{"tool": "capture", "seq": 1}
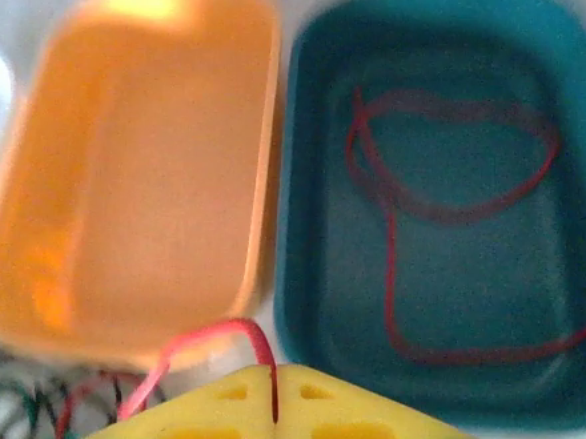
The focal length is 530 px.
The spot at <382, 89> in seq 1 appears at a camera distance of 0.359m.
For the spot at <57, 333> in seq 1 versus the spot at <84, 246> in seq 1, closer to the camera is the spot at <57, 333> in seq 1.
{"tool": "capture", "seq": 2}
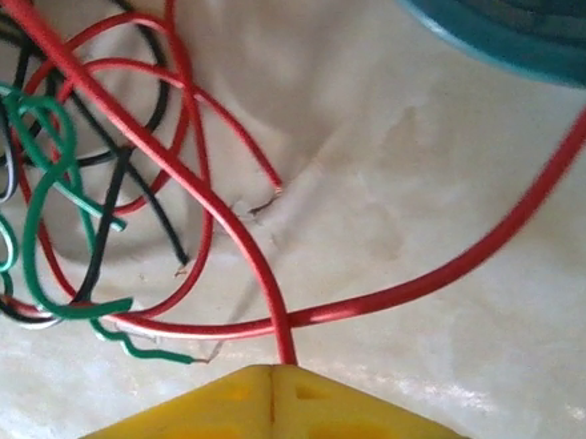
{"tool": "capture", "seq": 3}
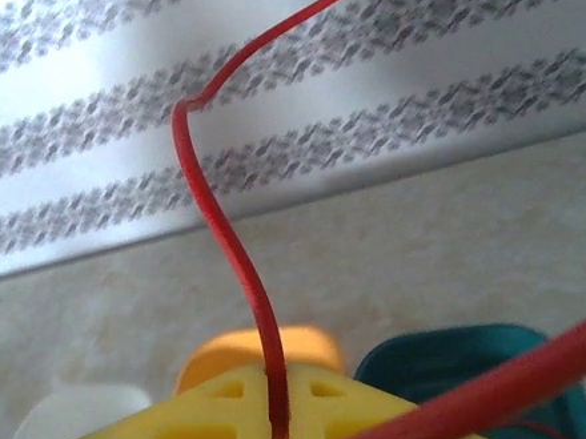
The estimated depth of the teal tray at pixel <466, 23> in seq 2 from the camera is 0.082m.
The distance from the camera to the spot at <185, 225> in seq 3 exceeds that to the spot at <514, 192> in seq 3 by 0.170m.
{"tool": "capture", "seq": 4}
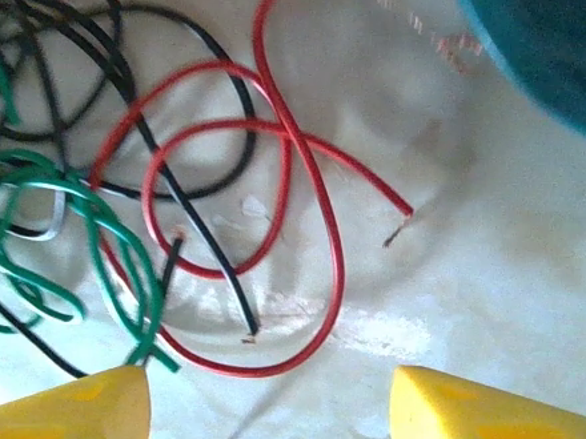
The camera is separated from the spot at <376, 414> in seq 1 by 0.074m.
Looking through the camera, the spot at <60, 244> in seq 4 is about 0.178m away.
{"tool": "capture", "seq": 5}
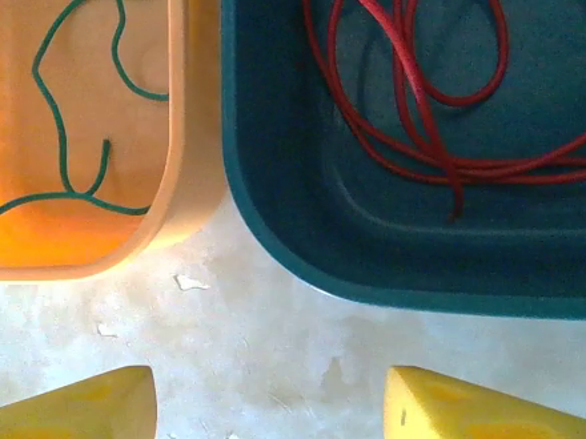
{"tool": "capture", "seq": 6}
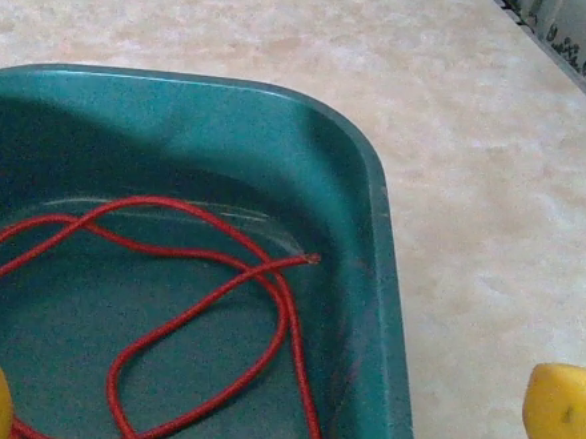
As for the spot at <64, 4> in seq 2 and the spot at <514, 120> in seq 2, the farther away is the spot at <64, 4> in seq 2.
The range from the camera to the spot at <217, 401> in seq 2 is 0.077m.
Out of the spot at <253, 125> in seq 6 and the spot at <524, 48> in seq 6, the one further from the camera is the spot at <524, 48> in seq 6.
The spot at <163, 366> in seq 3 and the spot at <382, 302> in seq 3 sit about 0.260m from each other.
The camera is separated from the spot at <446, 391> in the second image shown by 0.159m.
